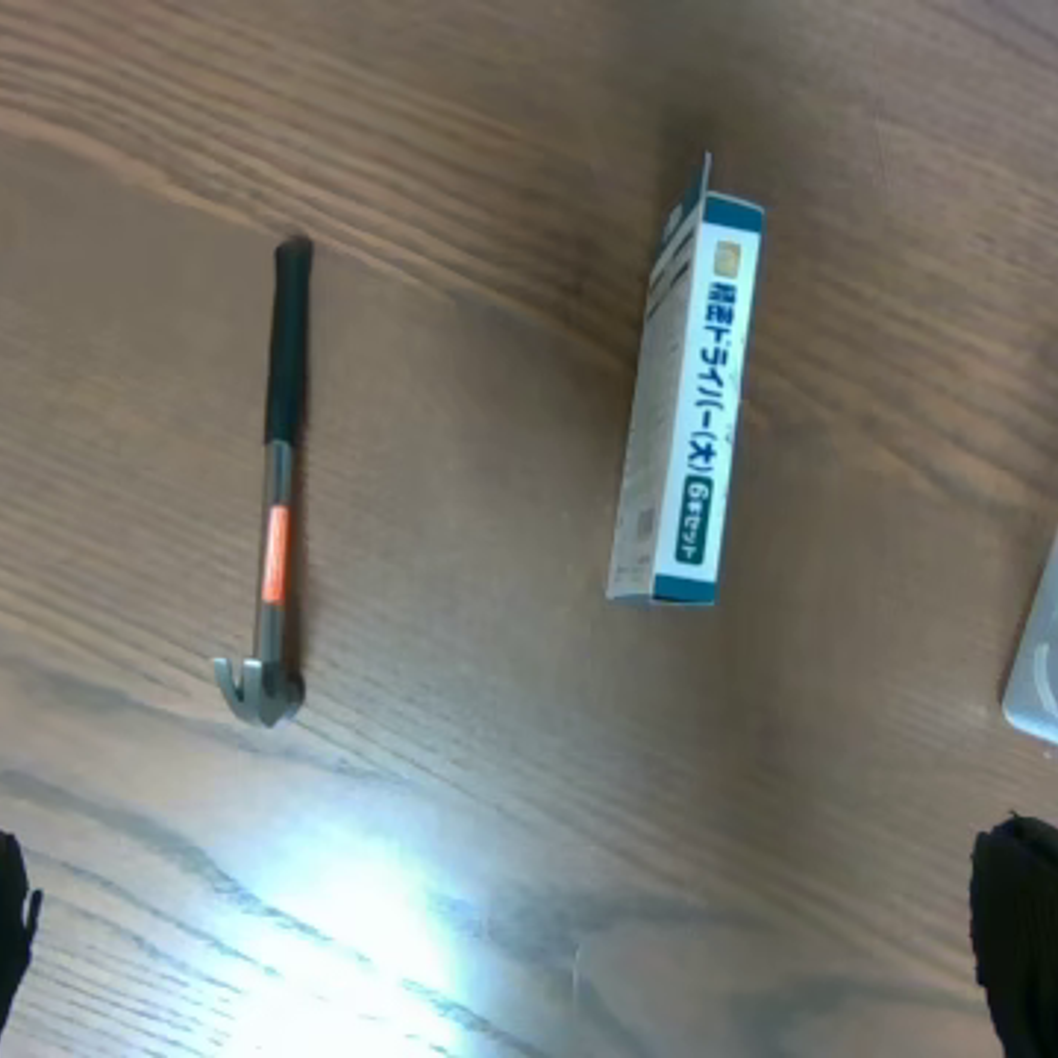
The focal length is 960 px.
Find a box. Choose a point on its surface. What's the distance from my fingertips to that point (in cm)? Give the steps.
Where the fingertips would meet: pixel (494, 867), depth ~ 9.5 cm
Box: pixel (695, 324), depth ~ 30.8 cm
Forward = object depth - fingertip depth = 30.8 - 9.5 = 21.3 cm
Right of the fingertips ~ 6.2 cm
Down from the fingertips ~ -10.0 cm
Distance = sqrt(forward**2 + right**2 + down**2) = sqrt(21.3**2 + 6.2**2 + (-10.0)**2) = 24.3 cm
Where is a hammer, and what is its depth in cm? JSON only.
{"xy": [265, 692], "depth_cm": 31.9}
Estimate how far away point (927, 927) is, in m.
0.368
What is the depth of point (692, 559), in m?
0.300
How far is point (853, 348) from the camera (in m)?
0.389
